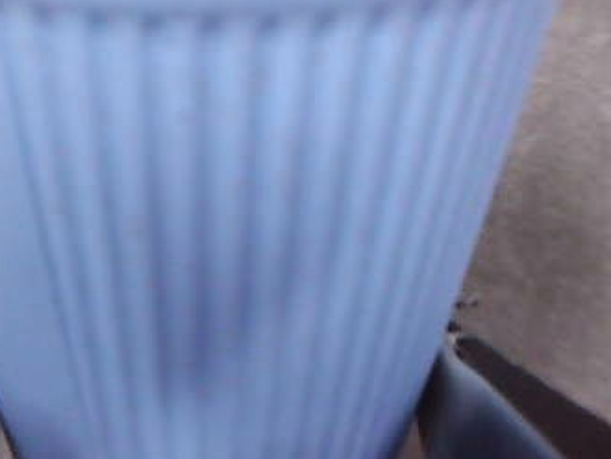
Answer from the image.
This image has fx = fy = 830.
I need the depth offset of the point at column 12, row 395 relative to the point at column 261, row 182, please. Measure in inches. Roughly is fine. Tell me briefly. By about 1 inch.
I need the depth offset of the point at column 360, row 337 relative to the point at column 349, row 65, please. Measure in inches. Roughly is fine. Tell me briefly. By about 1 inch.
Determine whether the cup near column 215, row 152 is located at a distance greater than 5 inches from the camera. nope
